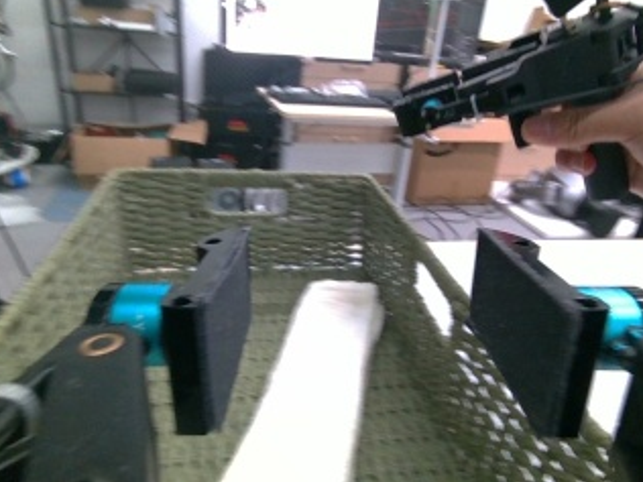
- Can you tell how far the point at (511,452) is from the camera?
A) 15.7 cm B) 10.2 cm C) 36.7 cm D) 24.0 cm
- D
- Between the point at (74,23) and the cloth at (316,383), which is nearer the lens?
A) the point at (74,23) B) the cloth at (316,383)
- B
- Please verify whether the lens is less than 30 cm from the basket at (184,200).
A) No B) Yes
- A
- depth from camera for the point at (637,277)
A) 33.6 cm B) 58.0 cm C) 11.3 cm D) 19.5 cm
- B
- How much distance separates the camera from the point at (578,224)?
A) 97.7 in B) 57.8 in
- A
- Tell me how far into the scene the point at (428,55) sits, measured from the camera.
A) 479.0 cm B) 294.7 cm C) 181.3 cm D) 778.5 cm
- C
